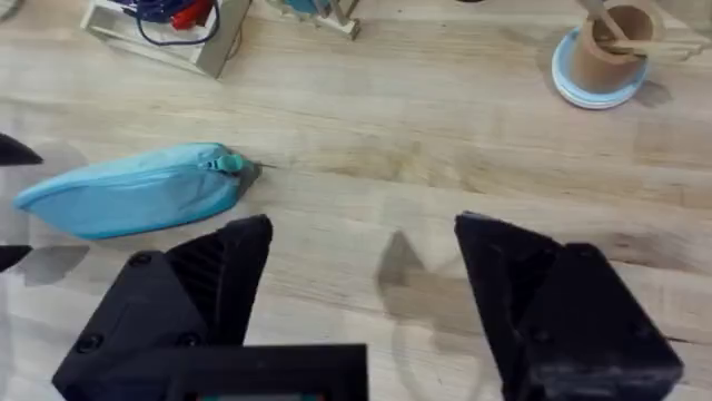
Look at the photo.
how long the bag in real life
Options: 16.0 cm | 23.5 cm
23.5 cm

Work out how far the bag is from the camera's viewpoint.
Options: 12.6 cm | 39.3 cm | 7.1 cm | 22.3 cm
39.3 cm

